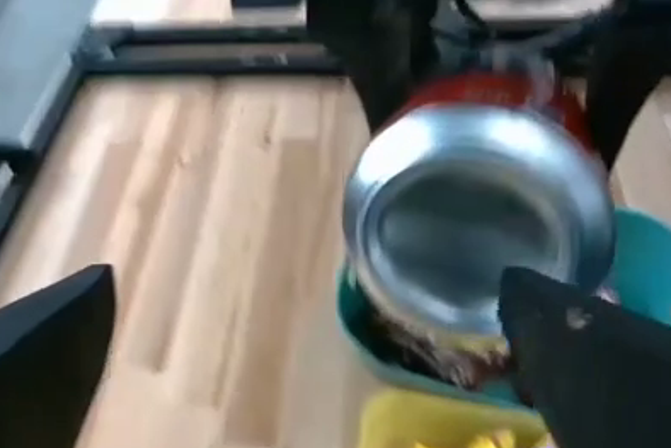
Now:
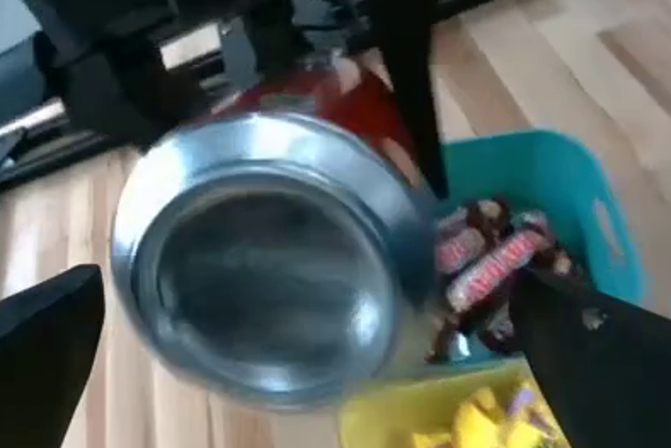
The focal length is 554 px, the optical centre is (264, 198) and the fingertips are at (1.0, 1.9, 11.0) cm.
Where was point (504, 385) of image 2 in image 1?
[526, 435]
